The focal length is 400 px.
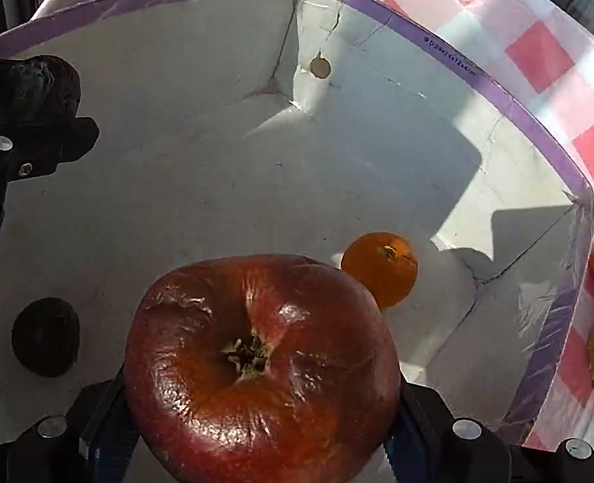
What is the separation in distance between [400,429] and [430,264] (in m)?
0.20

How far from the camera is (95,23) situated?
0.580 ft

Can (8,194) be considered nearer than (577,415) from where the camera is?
Yes

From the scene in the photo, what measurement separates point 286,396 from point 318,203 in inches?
8.57

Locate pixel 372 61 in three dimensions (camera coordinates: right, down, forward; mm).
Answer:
(55, -126, 262)

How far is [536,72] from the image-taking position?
0.33m

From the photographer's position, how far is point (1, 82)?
0.379ft

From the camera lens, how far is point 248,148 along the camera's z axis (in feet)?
0.95

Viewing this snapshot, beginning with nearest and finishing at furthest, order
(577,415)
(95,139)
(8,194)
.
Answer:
(95,139)
(8,194)
(577,415)

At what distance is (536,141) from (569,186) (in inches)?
1.30

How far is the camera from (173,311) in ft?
0.24

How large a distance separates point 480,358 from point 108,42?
0.844 ft

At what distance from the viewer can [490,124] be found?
0.22m

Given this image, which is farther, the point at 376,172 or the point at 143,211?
the point at 376,172

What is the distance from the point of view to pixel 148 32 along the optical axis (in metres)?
0.21

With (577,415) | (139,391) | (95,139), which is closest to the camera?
(139,391)

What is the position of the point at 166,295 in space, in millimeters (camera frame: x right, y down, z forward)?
(-26, 11, 77)

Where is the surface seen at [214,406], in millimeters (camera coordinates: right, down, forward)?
(-14, 29, 66)

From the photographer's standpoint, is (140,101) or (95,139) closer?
(95,139)

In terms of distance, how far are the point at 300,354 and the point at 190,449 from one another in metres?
0.03

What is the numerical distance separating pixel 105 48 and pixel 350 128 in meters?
0.19

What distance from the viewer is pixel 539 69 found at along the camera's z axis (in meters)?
0.32

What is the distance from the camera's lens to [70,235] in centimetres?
21.9
